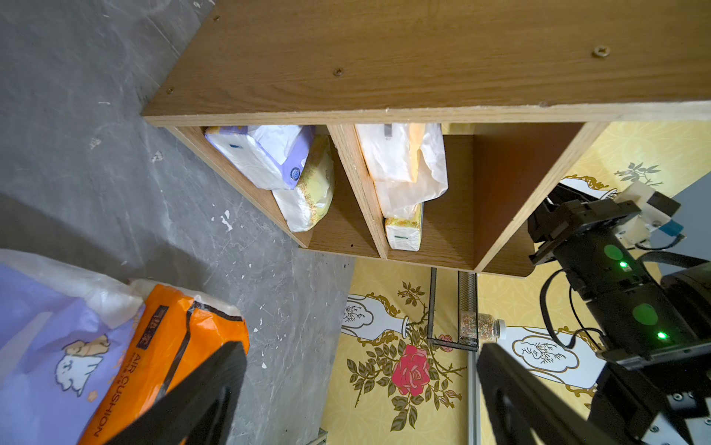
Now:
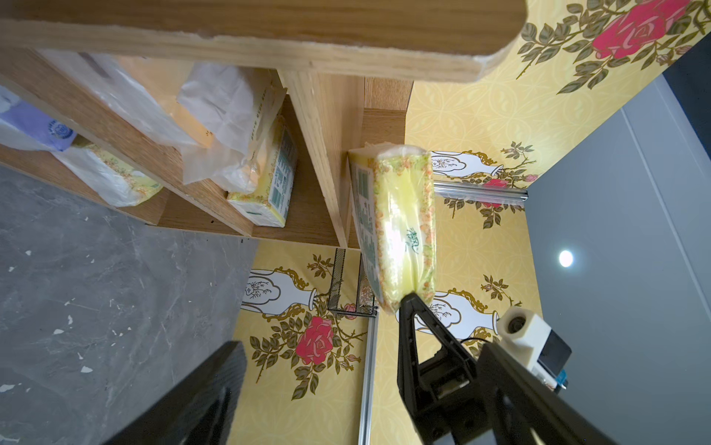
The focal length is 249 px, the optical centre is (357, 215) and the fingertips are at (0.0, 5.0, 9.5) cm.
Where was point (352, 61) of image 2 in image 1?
[663, 112]
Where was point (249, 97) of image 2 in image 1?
[441, 141]
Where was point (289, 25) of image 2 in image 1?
[610, 92]
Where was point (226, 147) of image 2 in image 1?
[430, 180]
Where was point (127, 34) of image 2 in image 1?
[481, 110]
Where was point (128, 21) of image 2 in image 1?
[484, 102]
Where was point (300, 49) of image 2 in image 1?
[621, 108]
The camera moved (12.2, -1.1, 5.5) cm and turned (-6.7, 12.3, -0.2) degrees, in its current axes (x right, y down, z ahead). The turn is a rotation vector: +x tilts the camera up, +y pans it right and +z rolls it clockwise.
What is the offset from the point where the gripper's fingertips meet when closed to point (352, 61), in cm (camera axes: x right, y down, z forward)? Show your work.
In image 1: (663, 112)
Lens distortion: small
Corrected for the turn = (663, 112) rotated by (6.7, -12.3, 0.2) degrees = (566, 102)
Parallax in x = 566 - 352 = 214 px
Pixels from centre = 566 - 357 = 209 px
Depth = (focal length × move right - pixels from centre × move ahead) / parallax = (249 × 12.2 - 209 × 5.5) / 214 = (3037.8 - 1149.5) / 214 = 1888.3 / 214 = 8.8 cm
Right of the camera ≈ -0.2 cm
Down from the camera ≈ -5.1 cm
From the fingertips = (right, down, depth) - fingertips = (-0.2, -5.1, 8.8) - (0.0, 5.0, 9.5) = (-0.2, -10.1, -0.7) cm
Between the fingers? no
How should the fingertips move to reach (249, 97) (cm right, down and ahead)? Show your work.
In image 1: (441, 141)
Lens distortion: small
Corrected for the turn = (441, 141) rotated by (6.7, -12.3, 0.2) degrees = (387, 113)
Parallax in x = 387 - 249 = 138 px
Pixels from centre = 387 - 357 = 30 px
Depth = (focal length × move right - pixels from centre × move ahead) / parallax = (249 × 12.2 - 30 × 5.5) / 138 = (3037.8 - 165) / 138 = 2872.8 / 138 = 20.8 cm
Right of the camera ≈ -9.1 cm
Down from the camera ≈ -9.3 cm
From the fingertips = (right, down, depth) - fingertips = (-9.1, -9.3, 20.8) - (0.0, 5.0, 9.5) = (-9.1, -14.3, 11.3) cm
Between the fingers? no
